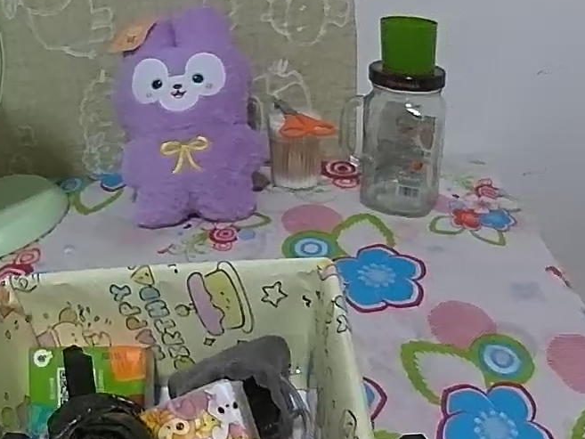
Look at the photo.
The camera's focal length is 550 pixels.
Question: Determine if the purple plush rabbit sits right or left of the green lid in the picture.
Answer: left

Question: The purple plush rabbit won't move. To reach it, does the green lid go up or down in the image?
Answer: down

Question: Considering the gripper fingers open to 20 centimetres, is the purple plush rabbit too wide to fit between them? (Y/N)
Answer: N

